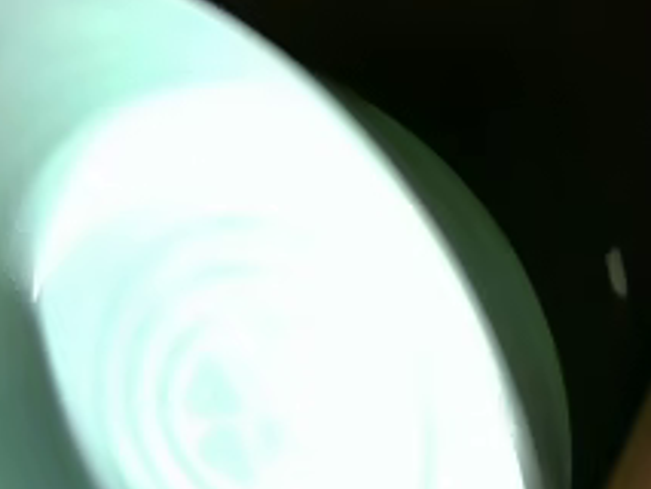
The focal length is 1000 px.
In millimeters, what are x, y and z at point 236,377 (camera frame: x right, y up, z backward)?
(-12, -20, -150)

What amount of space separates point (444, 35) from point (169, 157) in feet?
0.14

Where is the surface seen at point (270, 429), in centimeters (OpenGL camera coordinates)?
(-0.8, -2.7, -14.8)

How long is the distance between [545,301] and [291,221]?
0.04 metres

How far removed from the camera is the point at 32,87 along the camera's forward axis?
0.424ft

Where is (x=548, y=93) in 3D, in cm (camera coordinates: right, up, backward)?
(2.9, 1.9, -12.5)

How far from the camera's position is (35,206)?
0.15m

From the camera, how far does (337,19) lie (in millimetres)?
138

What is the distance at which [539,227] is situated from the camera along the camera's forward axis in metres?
0.13

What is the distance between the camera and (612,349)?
0.12 metres

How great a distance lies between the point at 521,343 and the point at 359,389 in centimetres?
3.7

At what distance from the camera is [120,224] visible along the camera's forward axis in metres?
0.15

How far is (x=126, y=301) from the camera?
15.7cm

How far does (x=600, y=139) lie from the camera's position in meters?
0.12

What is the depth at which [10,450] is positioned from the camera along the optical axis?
16.5 cm
